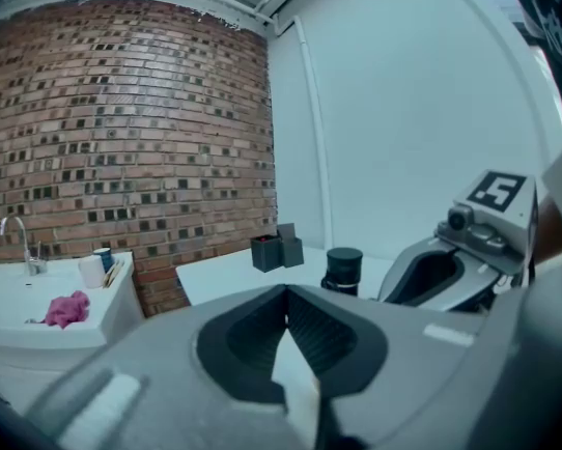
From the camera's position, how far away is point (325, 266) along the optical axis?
566mm

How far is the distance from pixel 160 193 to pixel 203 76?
704mm

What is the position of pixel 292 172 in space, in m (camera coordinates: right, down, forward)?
(0.070, -0.304, 0.870)

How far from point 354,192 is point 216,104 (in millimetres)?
863

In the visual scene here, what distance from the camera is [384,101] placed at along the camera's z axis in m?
0.445

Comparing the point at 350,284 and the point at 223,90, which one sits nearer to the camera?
the point at 350,284

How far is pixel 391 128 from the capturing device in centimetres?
46.0

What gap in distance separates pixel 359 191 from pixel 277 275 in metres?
0.473

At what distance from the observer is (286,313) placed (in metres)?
0.111

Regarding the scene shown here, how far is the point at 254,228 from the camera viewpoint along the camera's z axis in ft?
3.045

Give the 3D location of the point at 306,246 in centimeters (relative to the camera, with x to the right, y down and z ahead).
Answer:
(14.3, 12.1, 87.6)

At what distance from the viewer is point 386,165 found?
0.513 meters

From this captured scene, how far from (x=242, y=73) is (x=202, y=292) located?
4.054ft

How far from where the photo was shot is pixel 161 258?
61.2 centimetres

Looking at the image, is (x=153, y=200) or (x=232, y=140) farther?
(x=232, y=140)

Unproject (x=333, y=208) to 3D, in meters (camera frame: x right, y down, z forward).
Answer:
(0.249, -0.074, 0.718)

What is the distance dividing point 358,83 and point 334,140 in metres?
0.294

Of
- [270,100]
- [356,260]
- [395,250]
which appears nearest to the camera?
[356,260]

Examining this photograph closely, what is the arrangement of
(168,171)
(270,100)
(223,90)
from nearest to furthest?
(168,171), (223,90), (270,100)

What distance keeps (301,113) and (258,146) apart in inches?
12.76

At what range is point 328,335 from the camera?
0.071m

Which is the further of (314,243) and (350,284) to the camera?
(314,243)

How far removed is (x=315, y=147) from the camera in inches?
28.74
